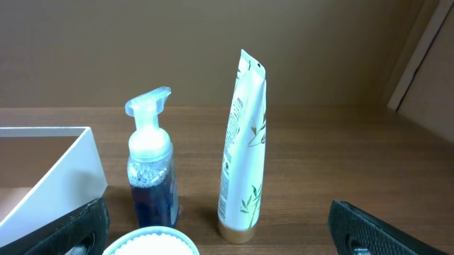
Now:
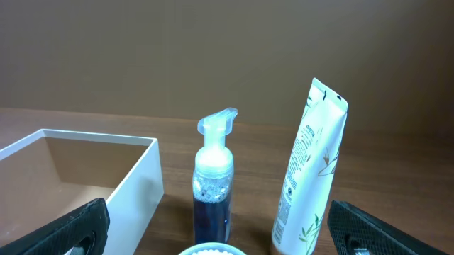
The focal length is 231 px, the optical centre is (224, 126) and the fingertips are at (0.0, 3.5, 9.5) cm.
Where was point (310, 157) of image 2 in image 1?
[239, 129]
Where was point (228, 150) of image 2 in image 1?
[163, 131]
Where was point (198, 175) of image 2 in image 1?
[133, 160]
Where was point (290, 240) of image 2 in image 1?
[233, 213]
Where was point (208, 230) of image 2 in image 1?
[151, 216]
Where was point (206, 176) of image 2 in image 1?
[141, 161]
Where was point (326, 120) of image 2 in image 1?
[251, 89]
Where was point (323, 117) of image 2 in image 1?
[249, 87]
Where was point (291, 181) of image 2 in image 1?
[227, 156]
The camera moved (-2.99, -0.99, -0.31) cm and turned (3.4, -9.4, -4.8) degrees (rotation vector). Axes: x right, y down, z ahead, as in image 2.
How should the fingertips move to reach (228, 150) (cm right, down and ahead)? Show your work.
Same point in image 1: (163, 131)
Lens distortion: small
With the camera's turn undone = (163, 131) rotated by (-3.4, 9.4, 4.8) degrees = (201, 141)
Shift in x = 201 − 228 = -27 px
Pixels from centre = 201 − 224 = -23 px
Depth = (focal length × move right − pixels from centre × move ahead) ÷ shift = (231 × (-2.99) − (-23) × (-0.31)) ÷ (-27) = (-690.69 − 7.13) ÷ (-27) = -697.82 ÷ (-27) = 25.8 cm
Right of the camera = (x − centre x) × depth ÷ focal length = (228 − 224) × 25.8 ÷ 231 = 0.4 cm
Down from the camera = (y − centre y) × depth ÷ focal length = (150 − 126) × 25.8 ÷ 231 = 2.7 cm
Offset = (right, down, depth) − fingertips = (0.4, 2.7, 25.8) − (0.0, 3.5, 9.5) = (0.4, -0.8, 16.3) cm
Is that point where the fingertips would close? no
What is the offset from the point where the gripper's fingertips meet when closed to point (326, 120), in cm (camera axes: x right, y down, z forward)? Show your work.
Same point in image 1: (251, 89)
Lens distortion: small
With the camera's turn undone = (251, 89) rotated by (-3.4, 9.4, 4.8) degrees = (293, 106)
Shift in x = 293 − 326 = -33 px
Pixels from centre = 293 − 224 = 69 px
Depth = (focal length × move right − pixels from centre × move ahead) ÷ shift = (231 × (-2.99) − 69 × (-0.31)) ÷ (-33) = (-690.69 − (-21.39)) ÷ (-33) = -669.3 ÷ (-33) = 20.3 cm
Right of the camera = (x − centre x) × depth ÷ focal length = (326 − 224) × 20.3 ÷ 231 = 9.0 cm
Down from the camera = (y − centre y) × depth ÷ focal length = (120 − 126) × 20.3 ÷ 231 = -0.5 cm
Offset = (right, down, depth) − fingertips = (9.0, -0.5, 20.3) − (0.0, 3.5, 9.5) = (9.0, -4.0, 10.8) cm
Is that point where the fingertips would close? no
